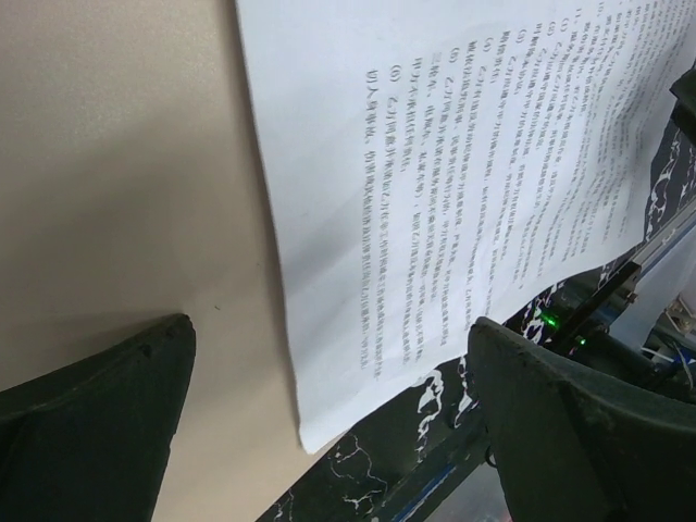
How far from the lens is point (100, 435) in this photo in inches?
3.43

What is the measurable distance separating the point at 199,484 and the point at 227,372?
6.0cm

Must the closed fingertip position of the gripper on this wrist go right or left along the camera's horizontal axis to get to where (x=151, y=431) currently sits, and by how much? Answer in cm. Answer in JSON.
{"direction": "left", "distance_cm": 4.1}

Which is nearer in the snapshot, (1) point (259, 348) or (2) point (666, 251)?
(1) point (259, 348)

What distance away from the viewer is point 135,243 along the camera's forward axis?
0.122 meters

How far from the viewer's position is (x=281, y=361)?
0.608 feet

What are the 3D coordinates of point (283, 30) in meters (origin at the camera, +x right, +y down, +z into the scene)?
(-0.017, -0.059, 0.120)

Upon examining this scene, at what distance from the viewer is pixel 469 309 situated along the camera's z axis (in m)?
0.265

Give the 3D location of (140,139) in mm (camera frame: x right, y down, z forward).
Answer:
(-49, -29, 111)

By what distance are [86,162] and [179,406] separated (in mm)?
71

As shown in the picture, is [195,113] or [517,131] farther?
[517,131]

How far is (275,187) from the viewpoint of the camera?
142 millimetres

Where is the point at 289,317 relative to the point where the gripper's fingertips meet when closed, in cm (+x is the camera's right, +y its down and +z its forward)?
(-1.6, 0.2, 2.6)

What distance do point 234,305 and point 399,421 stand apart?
0.172 meters

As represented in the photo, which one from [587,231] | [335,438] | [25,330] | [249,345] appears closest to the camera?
[25,330]

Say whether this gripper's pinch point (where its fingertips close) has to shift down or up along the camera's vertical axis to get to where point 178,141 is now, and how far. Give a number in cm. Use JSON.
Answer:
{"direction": "up", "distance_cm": 4.9}

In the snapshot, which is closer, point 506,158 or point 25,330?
point 25,330

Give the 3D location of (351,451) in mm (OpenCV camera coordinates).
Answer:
(2, 109, 268)

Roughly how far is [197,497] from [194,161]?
0.485ft

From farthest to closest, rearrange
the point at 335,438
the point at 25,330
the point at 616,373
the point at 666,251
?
the point at 666,251 → the point at 616,373 → the point at 335,438 → the point at 25,330

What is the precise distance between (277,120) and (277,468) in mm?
168

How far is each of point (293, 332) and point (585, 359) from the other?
0.312m

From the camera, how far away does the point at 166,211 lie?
12.4 cm

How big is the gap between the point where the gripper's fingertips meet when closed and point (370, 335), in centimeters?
7.1

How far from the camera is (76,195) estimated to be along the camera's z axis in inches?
4.22

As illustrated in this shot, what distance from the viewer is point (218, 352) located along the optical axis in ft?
0.529

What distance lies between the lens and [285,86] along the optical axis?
0.128m
